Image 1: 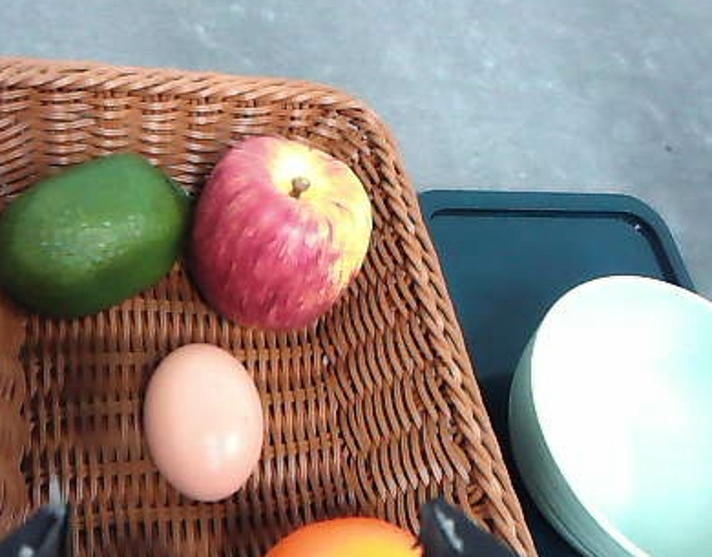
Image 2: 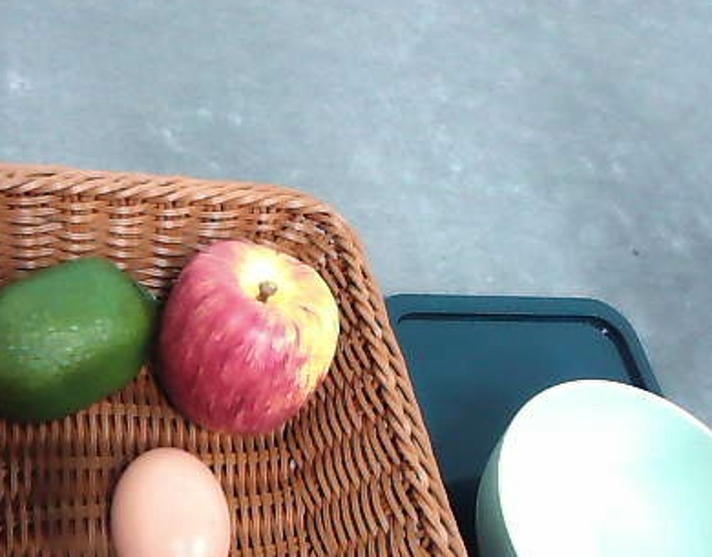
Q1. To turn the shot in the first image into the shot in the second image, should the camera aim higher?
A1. yes

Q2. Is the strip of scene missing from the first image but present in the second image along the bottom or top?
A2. top

